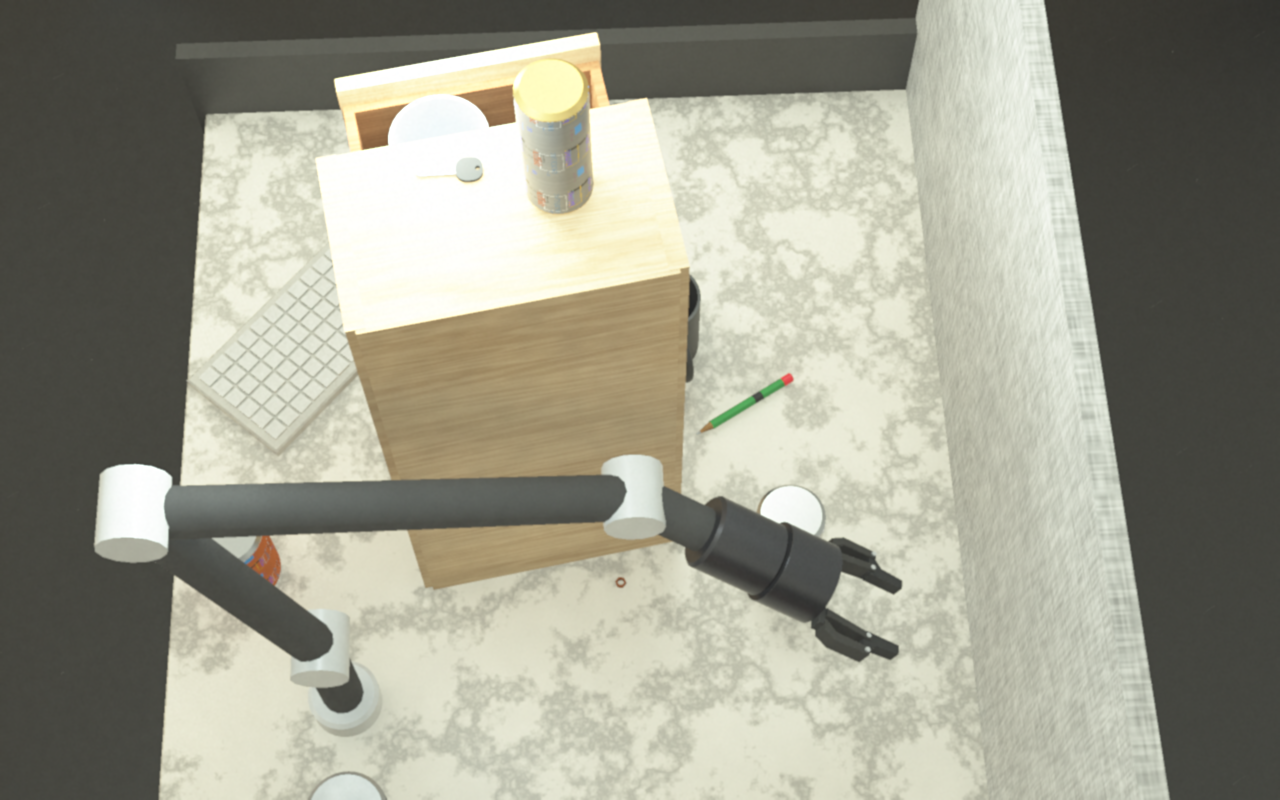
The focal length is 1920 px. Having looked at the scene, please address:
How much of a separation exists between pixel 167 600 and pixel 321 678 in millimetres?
1025

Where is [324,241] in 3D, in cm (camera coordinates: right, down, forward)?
(-34.3, -17.2, 208.5)

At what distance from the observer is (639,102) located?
4.906 ft

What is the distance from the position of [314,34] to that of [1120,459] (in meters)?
1.41

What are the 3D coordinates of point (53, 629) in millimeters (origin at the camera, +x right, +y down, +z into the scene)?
(-804, 315, 2632)

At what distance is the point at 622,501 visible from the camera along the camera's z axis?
5.242 ft

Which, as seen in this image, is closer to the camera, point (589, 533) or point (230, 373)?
point (589, 533)

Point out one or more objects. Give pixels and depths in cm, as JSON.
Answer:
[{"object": "pencil", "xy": [747, 403], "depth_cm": 198.9}]

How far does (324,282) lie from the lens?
2.04 metres

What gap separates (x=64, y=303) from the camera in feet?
9.35

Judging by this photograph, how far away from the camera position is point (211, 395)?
1.99m

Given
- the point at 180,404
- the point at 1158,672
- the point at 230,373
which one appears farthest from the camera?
the point at 180,404

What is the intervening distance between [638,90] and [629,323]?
0.72 meters

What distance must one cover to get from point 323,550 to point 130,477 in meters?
0.55

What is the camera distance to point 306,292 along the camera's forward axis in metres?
2.04

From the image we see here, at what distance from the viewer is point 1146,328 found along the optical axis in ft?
9.26

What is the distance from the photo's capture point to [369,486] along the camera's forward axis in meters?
1.49

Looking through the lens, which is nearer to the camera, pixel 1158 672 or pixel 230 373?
pixel 230 373
